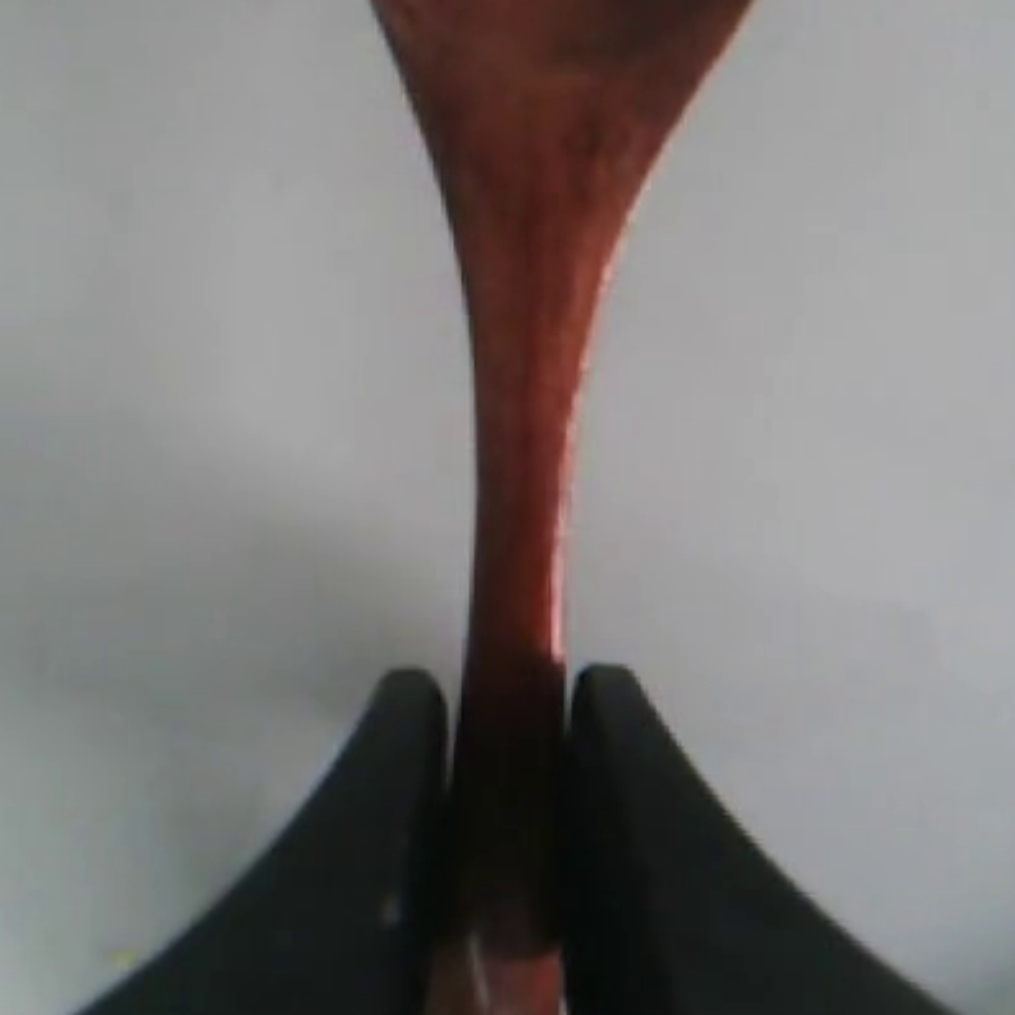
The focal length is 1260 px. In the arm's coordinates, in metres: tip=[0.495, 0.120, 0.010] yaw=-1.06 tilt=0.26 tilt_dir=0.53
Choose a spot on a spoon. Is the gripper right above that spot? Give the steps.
Spoon: at (560, 3)
Spot straight below the gripper: (505, 760)
Gap right in the picture: about 0.002 m
Gap up in the picture: about 0.065 m
Picture right, in the arm's axes = (cos(yaw), sin(yaw)) = (cos(-1.06), sin(-1.06)) = (0.489, -0.872)
Picture up, in the arm's axes = (-sin(yaw), cos(yaw)) = (0.872, 0.489)
Move = gap right * picture right + gap up * picture up = 0.002 * (0.489, -0.872) + 0.065 * (0.872, 0.489) = (0.058, 0.030) m
Goal = tip + move = (0.495, 0.120) + (0.058, 0.030) = (0.553, 0.150) m
Length of the move = sqrt(0.058^2 + 0.030^2) = 0.065 m
Lined up (within 0.02 m)? 0.065 >= 0.02, so no
